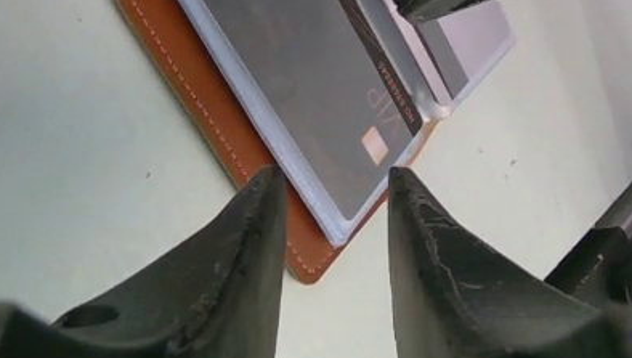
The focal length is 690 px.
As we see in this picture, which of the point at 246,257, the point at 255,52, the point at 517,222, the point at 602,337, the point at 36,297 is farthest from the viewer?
the point at 517,222

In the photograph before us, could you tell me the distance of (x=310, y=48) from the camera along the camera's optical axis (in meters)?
0.212

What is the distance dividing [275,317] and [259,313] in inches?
0.82

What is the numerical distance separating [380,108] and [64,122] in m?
0.104

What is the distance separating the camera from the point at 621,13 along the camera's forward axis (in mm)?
402

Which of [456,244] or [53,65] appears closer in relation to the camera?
[456,244]

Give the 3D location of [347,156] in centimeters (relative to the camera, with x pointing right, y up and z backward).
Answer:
(1.0, 0.7, -21.8)

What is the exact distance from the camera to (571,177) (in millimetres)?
340

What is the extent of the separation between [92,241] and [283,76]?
0.070 metres

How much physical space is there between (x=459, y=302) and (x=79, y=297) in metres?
0.118

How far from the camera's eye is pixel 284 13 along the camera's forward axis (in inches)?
8.09

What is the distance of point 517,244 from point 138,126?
18.4cm

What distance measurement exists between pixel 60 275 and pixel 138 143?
3.8 cm

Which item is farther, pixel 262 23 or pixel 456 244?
pixel 262 23

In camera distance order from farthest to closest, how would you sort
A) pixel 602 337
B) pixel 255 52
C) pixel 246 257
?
pixel 255 52
pixel 246 257
pixel 602 337

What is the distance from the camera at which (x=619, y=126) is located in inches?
15.14

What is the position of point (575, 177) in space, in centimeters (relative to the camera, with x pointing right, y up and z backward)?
(13.1, 0.1, -34.4)

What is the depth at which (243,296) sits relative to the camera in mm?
87

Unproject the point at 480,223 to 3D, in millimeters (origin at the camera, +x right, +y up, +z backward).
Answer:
(68, -18, -285)

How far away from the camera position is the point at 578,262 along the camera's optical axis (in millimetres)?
338

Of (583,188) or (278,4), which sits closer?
(278,4)

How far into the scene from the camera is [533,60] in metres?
0.324

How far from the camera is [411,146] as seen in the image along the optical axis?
0.796ft
